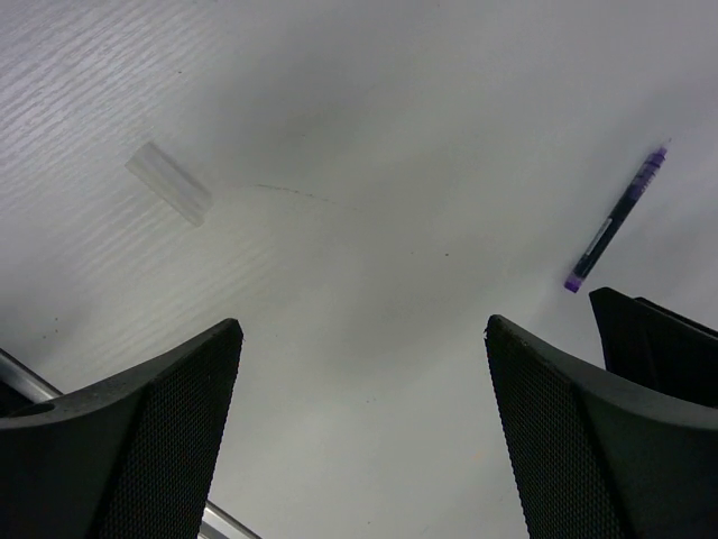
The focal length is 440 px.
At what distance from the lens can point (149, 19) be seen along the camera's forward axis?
0.185m

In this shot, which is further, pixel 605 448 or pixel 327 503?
pixel 327 503

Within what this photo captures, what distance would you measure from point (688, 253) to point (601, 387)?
35.0cm

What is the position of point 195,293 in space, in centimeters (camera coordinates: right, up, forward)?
(-9.1, -1.2, 23.6)

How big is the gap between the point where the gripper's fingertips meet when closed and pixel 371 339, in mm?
138

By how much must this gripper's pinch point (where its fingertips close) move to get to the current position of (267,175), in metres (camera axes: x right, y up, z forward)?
(-0.048, 0.068, 0.076)

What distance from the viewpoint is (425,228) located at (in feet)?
0.876

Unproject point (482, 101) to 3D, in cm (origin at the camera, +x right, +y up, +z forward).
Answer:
(6.7, 9.6, 24.8)

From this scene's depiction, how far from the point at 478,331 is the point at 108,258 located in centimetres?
23.4

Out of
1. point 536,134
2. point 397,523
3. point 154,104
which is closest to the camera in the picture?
point 154,104

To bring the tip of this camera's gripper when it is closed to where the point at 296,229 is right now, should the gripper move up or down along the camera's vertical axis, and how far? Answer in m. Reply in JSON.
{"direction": "up", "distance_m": 0.041}

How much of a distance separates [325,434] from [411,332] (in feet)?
0.302

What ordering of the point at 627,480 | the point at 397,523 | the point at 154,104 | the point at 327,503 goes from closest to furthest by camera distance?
the point at 627,480 < the point at 154,104 < the point at 327,503 < the point at 397,523

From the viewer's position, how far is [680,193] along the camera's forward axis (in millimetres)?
327

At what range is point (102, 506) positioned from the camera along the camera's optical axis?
2.86 inches

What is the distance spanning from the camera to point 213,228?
226 mm

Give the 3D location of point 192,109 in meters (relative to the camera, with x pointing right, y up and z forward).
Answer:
(-0.080, 0.075, 0.203)

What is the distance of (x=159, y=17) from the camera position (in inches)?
7.33

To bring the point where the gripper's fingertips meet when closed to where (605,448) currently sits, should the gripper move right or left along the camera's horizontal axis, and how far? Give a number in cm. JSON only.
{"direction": "right", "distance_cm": 4.3}

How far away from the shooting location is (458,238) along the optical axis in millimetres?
277

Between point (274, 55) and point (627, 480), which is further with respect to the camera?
point (274, 55)

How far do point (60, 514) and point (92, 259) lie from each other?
0.177 metres

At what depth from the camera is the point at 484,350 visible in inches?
12.67

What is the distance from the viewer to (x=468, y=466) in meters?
0.366

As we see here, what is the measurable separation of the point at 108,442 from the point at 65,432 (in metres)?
0.011
